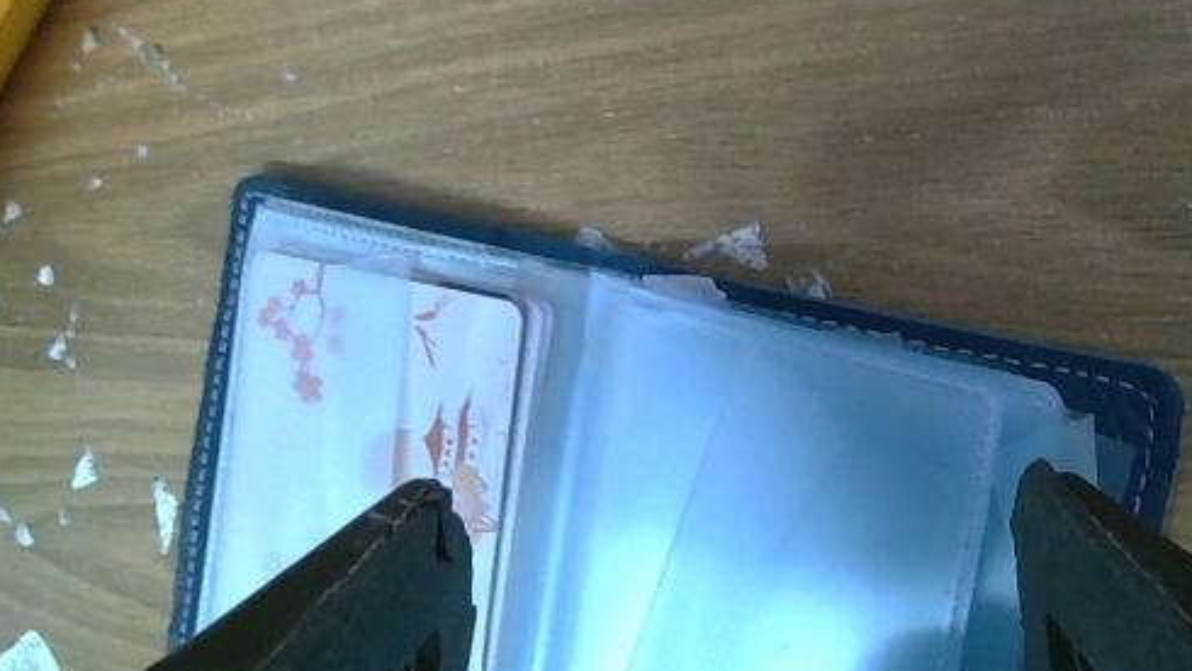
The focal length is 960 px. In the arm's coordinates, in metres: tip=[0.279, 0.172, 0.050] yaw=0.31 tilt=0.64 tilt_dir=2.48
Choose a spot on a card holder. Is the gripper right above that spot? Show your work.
Card holder: at (748, 487)
Spot straight below the gripper: (826, 477)
Offset right in the picture: about -0.010 m
Offset up in the picture: about -0.003 m
Picture right, in the arm's axes = (cos(yaw), sin(yaw)) = (cos(0.31), sin(0.31)) = (0.952, 0.305)
Picture up, in the arm's axes = (-sin(yaw), cos(yaw)) = (-0.305, 0.952)
Move = offset right * picture right + offset up * picture up = -0.010 * (0.952, 0.305) + (-0.003) * (-0.305, 0.952) = (-0.009, -0.006) m
New position = tip + move = (0.279, 0.172) + (-0.009, -0.006) = (0.270, 0.166) m
Distance to move = sqrt((-0.009)^2 + (-0.006)^2) = 0.011 m
Lined up (within 0.02 m)? 0.011 < 0.02, so yes
